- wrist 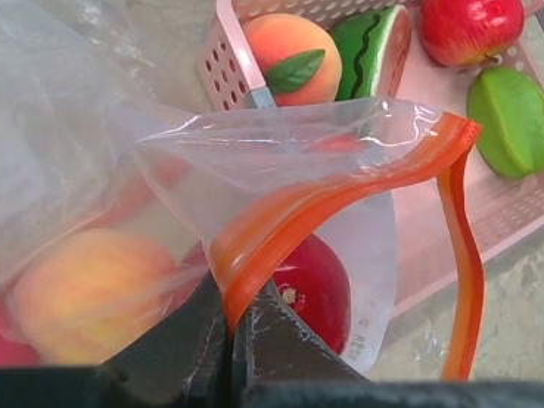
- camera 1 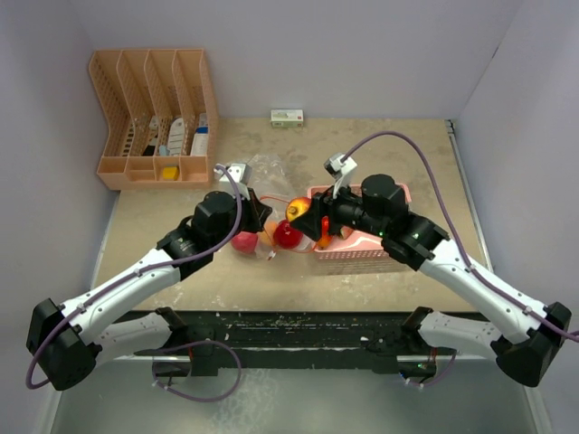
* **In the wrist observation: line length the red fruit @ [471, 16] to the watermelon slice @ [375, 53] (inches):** 4.2
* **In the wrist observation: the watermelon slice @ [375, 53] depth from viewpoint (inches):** 15.1
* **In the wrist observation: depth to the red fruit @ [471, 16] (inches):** 17.1
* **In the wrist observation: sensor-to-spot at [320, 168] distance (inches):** 5.7
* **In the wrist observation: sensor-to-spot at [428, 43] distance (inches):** 18.5
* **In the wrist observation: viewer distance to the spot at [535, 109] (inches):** 18.0
